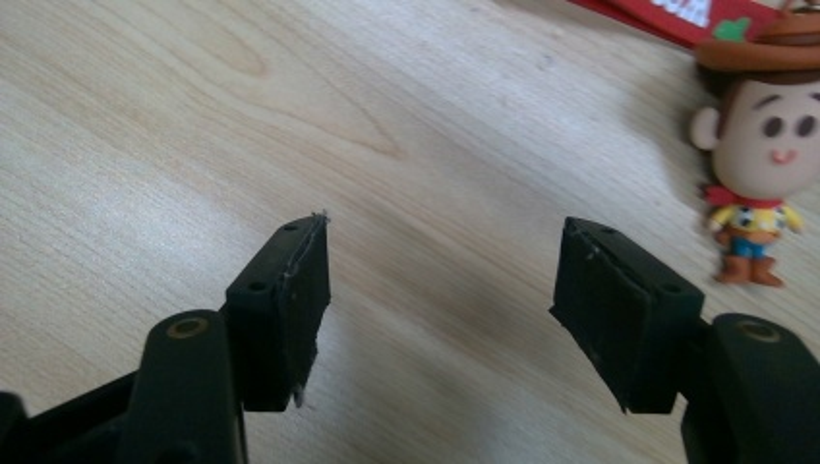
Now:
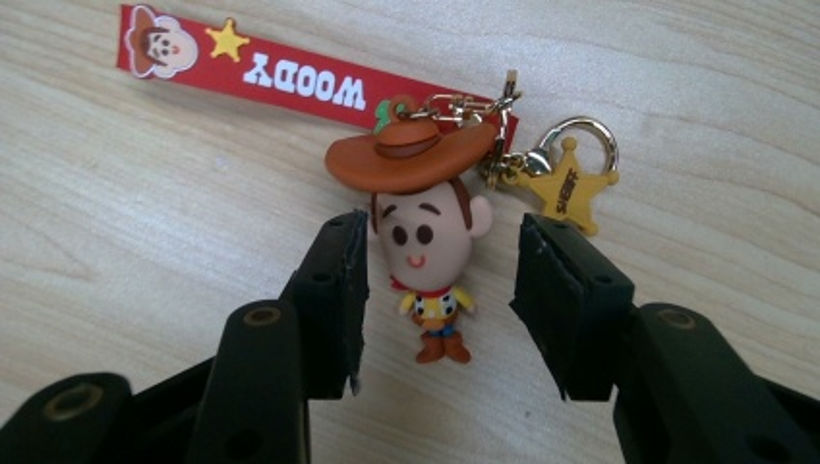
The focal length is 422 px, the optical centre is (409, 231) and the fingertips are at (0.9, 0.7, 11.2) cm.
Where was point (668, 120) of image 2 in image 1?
out of view
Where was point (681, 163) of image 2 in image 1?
out of view
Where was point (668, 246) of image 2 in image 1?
out of view
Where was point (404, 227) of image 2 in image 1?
[782, 117]
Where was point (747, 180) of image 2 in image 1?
out of view
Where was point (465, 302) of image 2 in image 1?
[796, 220]
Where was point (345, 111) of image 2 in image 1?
[686, 26]
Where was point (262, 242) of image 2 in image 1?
[575, 144]
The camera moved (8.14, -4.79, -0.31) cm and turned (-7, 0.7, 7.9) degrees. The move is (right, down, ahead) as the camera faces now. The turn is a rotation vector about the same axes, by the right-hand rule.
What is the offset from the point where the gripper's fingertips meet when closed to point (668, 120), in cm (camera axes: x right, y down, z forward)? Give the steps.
Same point in image 1: out of view, so can't triangulate
Estimated depth: about 12.5 cm
Right of the camera = (x - centre x) * depth / focal length = (668 - 409) * 12.5 / 422 = 7.7 cm
Down from the camera = (y - centre y) * depth / focal length = (120 - 231) * 12.5 / 422 = -3.3 cm
From the fingertips = (right, down, depth) - fingertips = (7.7, -3.3, 12.5) - (0.9, 0.7, 11.2) = (6.8, -4.0, 1.3) cm
If I closed now, would that point be between the fingertips? no
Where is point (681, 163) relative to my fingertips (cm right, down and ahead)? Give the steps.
Same point in image 1: out of view, so can't triangulate
Estimated depth: about 12.6 cm
Right of the camera = (x - centre x) * depth / focal length = (681 - 409) * 12.6 / 422 = 8.1 cm
Down from the camera = (y - centre y) * depth / focal length = (163 - 231) * 12.6 / 422 = -2.0 cm
From the fingertips = (right, down, depth) - fingertips = (8.1, -2.0, 12.6) - (0.9, 0.7, 11.2) = (7.2, -2.7, 1.4) cm
If I closed now, would that point be between the fingertips? no
